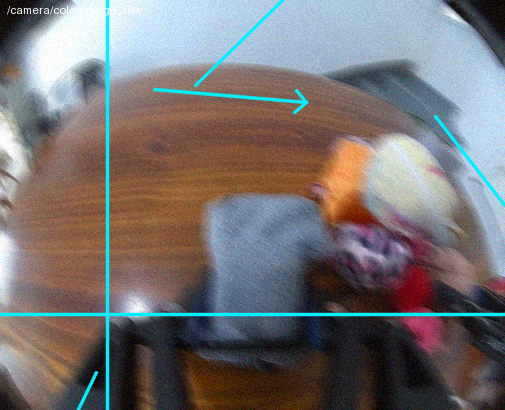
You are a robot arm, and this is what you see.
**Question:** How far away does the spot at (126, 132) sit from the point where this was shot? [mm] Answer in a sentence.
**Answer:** The distance from the camera to the spot at (126, 132) is 198 mm.

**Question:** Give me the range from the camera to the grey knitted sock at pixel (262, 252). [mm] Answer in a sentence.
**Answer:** The distance from the camera to the grey knitted sock at pixel (262, 252) is 87 mm.

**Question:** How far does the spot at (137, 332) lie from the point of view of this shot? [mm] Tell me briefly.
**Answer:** The spot at (137, 332) sits 60 mm from the camera.

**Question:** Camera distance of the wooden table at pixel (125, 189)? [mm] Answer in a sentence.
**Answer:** The picture puts the wooden table at pixel (125, 189) at a depth of 155 mm.

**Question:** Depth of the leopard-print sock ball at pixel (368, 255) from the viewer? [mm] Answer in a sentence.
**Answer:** The range from the camera to the leopard-print sock ball at pixel (368, 255) is 94 mm.

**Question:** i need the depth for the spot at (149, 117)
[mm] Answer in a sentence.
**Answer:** In camera coordinates, the spot at (149, 117) has a depth of 216 mm.

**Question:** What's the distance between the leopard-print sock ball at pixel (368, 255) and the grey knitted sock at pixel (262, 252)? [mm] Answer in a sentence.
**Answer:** The Euclidean distance from the leopard-print sock ball at pixel (368, 255) to the grey knitted sock at pixel (262, 252) measures 61 mm.

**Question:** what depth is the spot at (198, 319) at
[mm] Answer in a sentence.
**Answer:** The spot at (198, 319) has a depth from the camera of 71 mm.

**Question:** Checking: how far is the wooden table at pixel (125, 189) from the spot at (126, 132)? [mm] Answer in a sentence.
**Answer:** Measured point to point, the wooden table at pixel (125, 189) and the spot at (126, 132) are 111 mm apart.

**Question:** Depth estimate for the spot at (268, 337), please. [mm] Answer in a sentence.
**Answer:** Looking through the camera, the spot at (268, 337) is about 72 mm away.

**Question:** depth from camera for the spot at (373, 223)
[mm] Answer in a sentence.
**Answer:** From the lens, the spot at (373, 223) is about 131 mm away.

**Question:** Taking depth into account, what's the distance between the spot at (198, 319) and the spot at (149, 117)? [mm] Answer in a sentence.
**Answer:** As the crow flies, the spot at (198, 319) to the spot at (149, 117) is 269 mm.

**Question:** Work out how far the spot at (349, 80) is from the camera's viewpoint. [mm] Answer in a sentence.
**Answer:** Along the camera's viewing axis, the spot at (349, 80) is 1257 mm out.

